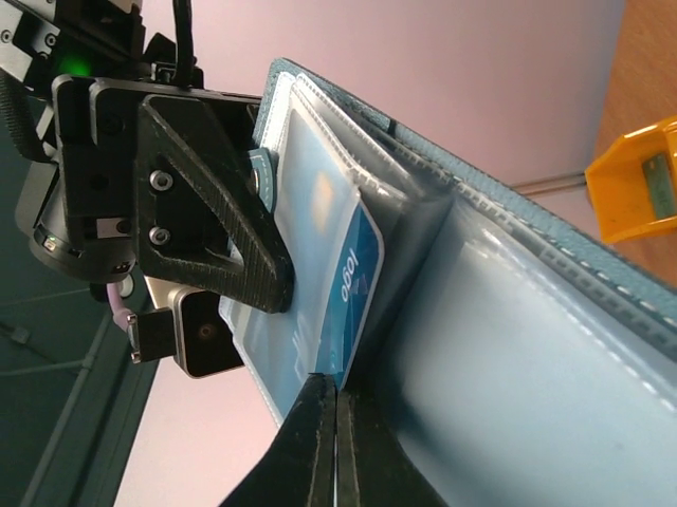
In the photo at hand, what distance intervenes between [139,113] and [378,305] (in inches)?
3.88

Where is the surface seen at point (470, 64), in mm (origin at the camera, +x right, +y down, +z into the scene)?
(231, -317, 703)

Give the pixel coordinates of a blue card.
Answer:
(357, 283)

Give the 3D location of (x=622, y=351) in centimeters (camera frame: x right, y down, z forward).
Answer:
(3.7, 1.3, 5.3)

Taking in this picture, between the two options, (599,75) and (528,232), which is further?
(599,75)

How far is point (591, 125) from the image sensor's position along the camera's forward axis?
0.778 meters

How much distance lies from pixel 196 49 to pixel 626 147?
66.5 centimetres

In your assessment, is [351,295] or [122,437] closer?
[351,295]

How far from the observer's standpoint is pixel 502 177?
34.82 inches

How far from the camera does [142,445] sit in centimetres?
78.5

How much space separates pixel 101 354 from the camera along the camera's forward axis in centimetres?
231.4

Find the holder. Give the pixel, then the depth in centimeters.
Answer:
[550,350], 6.0 centimeters

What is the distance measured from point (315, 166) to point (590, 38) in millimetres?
773

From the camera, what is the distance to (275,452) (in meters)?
0.062

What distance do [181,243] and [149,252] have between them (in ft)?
0.036

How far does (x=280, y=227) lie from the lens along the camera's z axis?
109 mm

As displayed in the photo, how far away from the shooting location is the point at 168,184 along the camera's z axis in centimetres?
13.5

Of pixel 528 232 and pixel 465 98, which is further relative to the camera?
pixel 465 98

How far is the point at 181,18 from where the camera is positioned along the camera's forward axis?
0.556 feet
